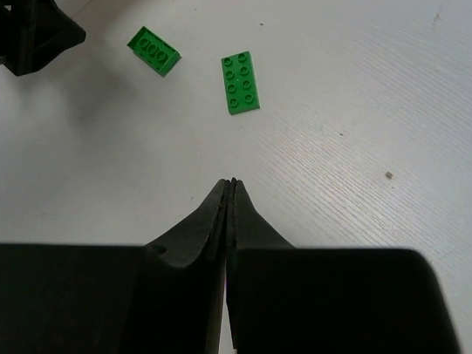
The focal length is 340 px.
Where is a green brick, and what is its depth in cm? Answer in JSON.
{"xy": [240, 84], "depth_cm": 35.4}
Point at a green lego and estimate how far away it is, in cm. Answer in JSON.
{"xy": [160, 57], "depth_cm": 39.5}
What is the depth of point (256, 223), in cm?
9.5
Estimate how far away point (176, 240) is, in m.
0.082
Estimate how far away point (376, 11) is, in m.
0.342
